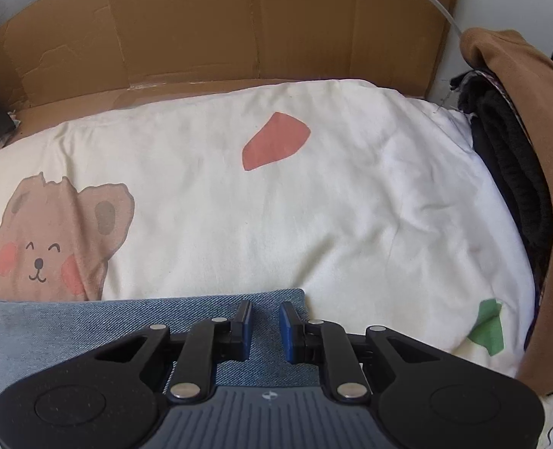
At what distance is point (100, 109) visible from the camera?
0.335m

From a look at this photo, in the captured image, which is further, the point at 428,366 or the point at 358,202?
the point at 358,202

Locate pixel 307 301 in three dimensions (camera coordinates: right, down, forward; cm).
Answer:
(2.0, 4.8, 17.4)

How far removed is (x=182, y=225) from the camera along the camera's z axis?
0.206m

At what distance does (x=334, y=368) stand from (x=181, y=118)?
0.285m

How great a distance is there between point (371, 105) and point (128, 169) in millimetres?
247

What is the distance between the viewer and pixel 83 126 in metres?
0.283

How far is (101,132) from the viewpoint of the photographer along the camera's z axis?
271 millimetres

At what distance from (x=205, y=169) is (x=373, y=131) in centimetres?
15.8

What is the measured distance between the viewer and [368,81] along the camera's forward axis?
0.304 m

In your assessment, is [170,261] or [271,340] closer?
[271,340]

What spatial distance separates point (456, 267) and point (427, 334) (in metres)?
0.060

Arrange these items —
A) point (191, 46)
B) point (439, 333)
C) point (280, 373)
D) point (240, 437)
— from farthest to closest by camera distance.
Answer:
1. point (191, 46)
2. point (439, 333)
3. point (280, 373)
4. point (240, 437)

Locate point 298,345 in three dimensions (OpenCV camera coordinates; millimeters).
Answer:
(7, 41, 89)

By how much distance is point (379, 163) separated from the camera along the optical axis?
0.232m

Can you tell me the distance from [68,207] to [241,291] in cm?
18.4

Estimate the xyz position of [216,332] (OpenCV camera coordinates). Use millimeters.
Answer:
(-20, 36, 90)

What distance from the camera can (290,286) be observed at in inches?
7.07

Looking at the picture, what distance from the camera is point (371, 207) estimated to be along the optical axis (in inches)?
8.29

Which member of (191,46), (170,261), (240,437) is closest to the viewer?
(240,437)

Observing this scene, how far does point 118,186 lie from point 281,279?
168 millimetres

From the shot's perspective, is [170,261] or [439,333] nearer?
[439,333]

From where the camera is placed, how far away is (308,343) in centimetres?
8.9
